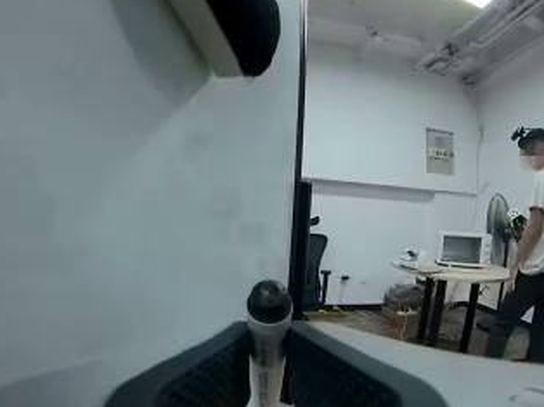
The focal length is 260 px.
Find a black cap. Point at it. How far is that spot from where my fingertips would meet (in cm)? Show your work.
Where the fingertips would meet: pixel (285, 316), depth: about 11.0 cm
Black cap: pixel (271, 303), depth: about 9.8 cm
Ahead = object depth - fingertip depth = 9.8 - 11.0 = -1.2 cm
Right of the fingertips: about -0.7 cm
Down from the fingertips: about -1.1 cm
Distance = sqrt(ahead^2 + right^2 + down^2) = sqrt((-1.2)^2 + (-0.7)^2 + (-1.1)^2) = 1.8 cm
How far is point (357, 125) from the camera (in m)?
2.845
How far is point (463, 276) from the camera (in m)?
1.557
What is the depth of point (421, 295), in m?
2.405
